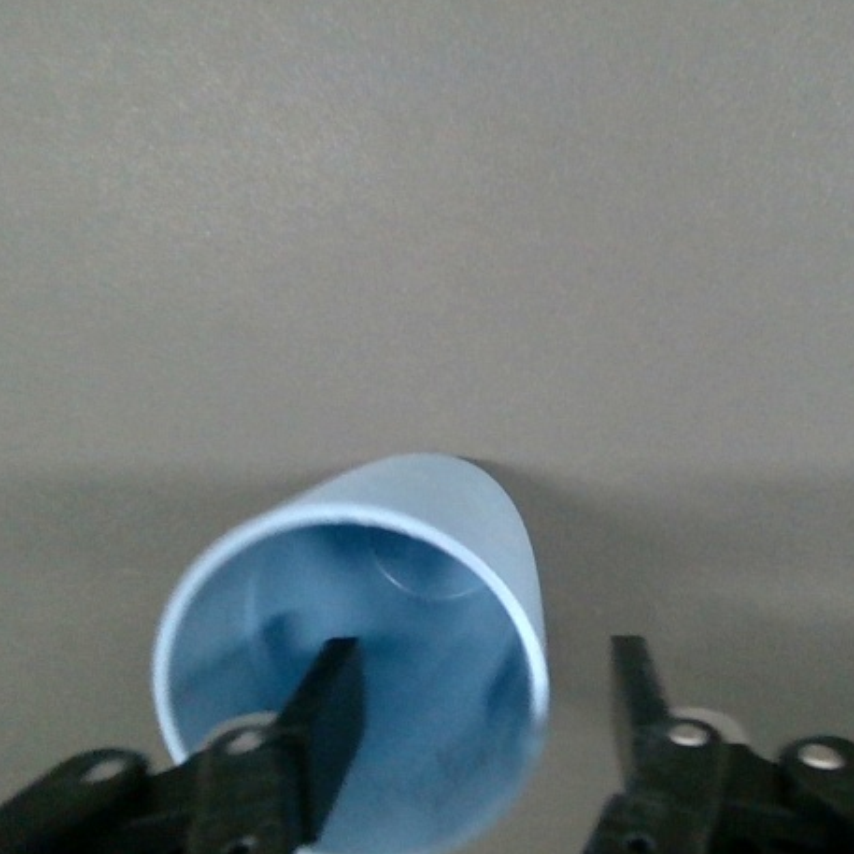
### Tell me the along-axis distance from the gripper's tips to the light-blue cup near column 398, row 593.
7.2 cm forward.

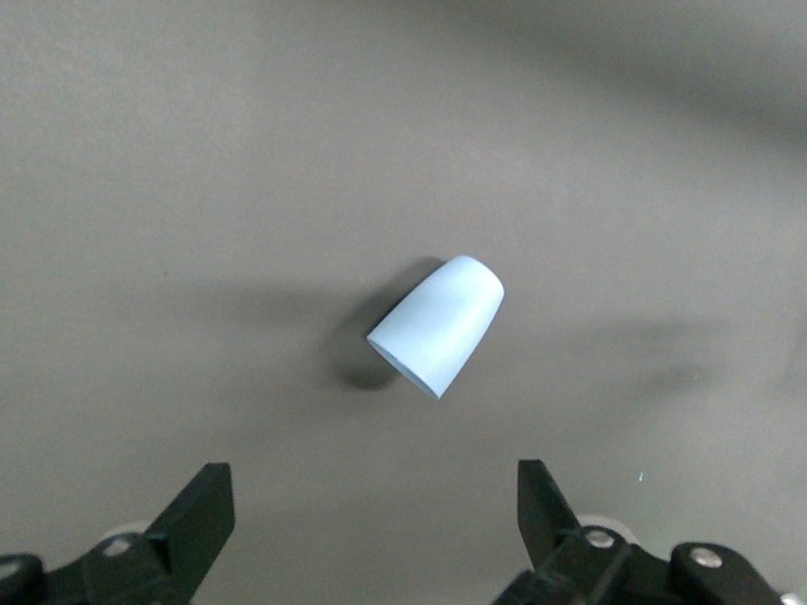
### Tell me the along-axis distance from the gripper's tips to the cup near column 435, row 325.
21.3 cm forward.

